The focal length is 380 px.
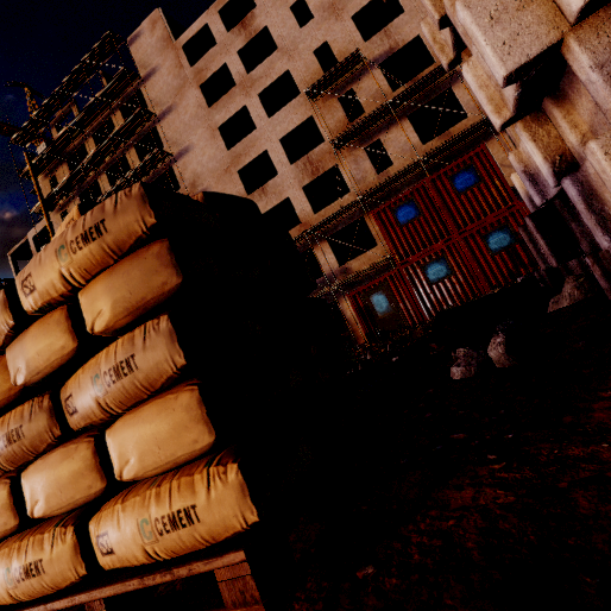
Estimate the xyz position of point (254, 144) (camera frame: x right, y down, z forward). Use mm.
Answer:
(-3664, -11817, 27203)

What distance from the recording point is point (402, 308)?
1536cm

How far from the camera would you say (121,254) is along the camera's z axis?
1109 mm

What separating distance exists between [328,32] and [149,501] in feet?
98.5

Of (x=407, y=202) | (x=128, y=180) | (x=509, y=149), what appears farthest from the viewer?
(x=128, y=180)

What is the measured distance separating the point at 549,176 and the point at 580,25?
70cm

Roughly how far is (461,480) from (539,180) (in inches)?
76.5

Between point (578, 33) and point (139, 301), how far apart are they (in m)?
1.70

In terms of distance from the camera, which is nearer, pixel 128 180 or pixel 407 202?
pixel 407 202

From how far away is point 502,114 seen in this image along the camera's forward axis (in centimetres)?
178

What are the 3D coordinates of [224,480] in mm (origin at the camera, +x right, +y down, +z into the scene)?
(-195, 419, 948)

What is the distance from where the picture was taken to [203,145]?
95.8 feet

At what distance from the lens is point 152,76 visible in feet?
102

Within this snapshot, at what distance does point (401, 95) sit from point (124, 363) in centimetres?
2446

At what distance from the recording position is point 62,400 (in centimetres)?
126

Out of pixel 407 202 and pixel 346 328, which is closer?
pixel 407 202

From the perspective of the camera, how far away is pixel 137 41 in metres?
31.8

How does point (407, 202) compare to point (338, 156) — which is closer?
point (407, 202)

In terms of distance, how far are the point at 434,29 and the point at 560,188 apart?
1.42 metres

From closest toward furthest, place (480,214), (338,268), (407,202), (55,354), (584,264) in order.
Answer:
1. (55,354)
2. (584,264)
3. (480,214)
4. (407,202)
5. (338,268)

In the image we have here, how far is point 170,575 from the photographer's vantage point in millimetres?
1009

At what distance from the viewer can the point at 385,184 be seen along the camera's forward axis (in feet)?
73.1

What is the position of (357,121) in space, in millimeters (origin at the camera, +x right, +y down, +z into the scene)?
(3109, -11039, 22078)
